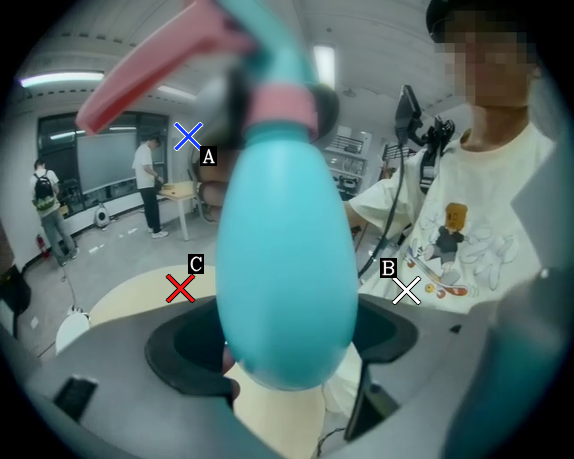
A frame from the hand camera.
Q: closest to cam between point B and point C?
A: Point B.
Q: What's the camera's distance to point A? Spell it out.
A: Three hundred forty-nine centimetres.
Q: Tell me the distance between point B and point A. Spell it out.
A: Five hundred eighty-four centimetres.
